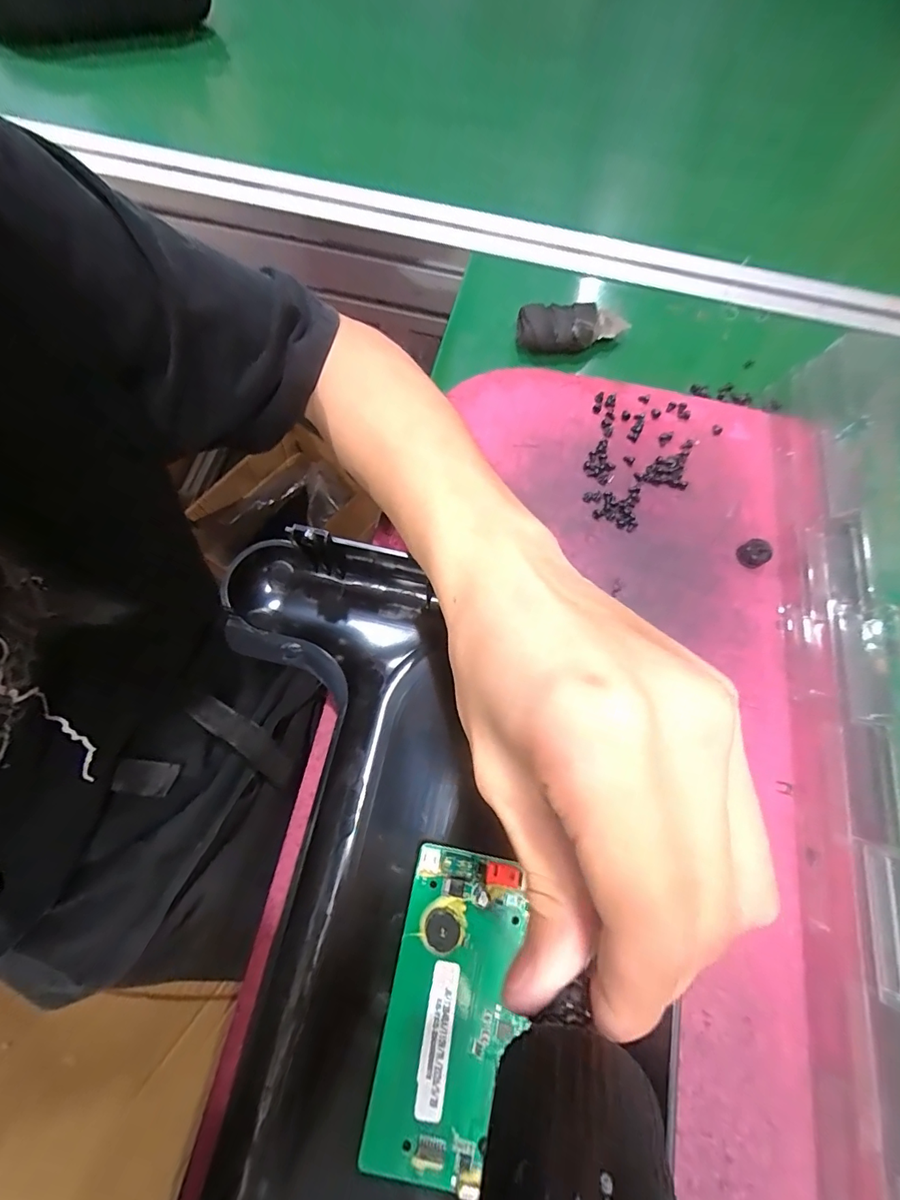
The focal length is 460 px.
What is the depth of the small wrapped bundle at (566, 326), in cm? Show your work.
Edge pixels: (516, 330), (628, 328)
True size ≈ 7.5 cm
Size in pixels = √((628 - 516)² + (330 - 328)²) = 112 px
Depth = focal length × true size / size in pixels = 460 × 7.5 / 112 = 30.8 cm
